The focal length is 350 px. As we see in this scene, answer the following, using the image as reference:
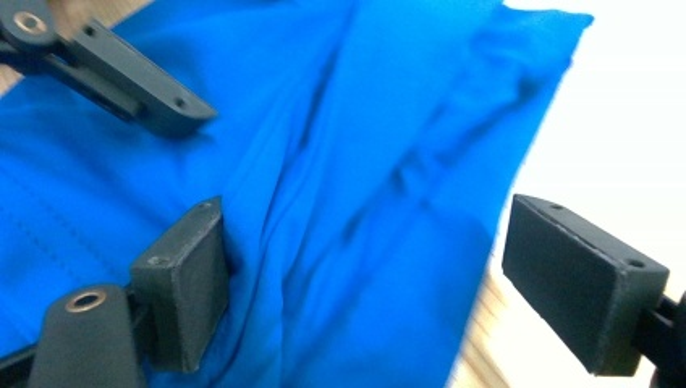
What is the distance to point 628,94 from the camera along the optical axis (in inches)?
5.79

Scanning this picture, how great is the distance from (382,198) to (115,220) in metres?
0.073

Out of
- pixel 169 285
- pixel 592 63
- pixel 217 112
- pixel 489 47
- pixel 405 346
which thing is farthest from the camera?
pixel 592 63

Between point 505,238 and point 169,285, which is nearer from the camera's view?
point 169,285

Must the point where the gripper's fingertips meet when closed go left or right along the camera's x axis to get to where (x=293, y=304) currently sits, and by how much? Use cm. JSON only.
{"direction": "left", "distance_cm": 2.1}

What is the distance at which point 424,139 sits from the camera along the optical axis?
0.107 m

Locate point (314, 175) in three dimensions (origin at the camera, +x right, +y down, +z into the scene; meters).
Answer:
(-0.008, -0.006, 0.100)

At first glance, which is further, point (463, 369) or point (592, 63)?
point (592, 63)

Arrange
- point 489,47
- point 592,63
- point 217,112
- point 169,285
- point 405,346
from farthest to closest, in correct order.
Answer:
1. point 592,63
2. point 489,47
3. point 217,112
4. point 405,346
5. point 169,285

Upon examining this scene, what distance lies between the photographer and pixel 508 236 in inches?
3.51

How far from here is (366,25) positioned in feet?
0.431

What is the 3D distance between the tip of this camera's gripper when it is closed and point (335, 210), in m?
0.021

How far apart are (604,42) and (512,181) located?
114mm

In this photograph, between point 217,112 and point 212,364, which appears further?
point 217,112

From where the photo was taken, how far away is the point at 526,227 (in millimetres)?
83

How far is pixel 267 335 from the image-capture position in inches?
3.18

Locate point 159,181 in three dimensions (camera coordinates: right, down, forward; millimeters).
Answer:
(-52, -4, 99)

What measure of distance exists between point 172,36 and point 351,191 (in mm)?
77

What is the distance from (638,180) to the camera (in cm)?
12.8

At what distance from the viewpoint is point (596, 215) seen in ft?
0.394

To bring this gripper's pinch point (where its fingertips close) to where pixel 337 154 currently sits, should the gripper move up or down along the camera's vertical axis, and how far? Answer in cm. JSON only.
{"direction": "up", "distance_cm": 2.0}

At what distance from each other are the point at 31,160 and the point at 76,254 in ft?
0.109

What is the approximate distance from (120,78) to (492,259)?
0.112m

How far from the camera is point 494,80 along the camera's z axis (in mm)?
121

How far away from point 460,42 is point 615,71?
81mm

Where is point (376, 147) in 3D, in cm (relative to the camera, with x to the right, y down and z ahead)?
(1.0, -1.4, 10.4)

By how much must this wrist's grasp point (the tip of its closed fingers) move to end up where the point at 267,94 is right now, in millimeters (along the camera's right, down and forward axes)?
(-33, -41, 2)
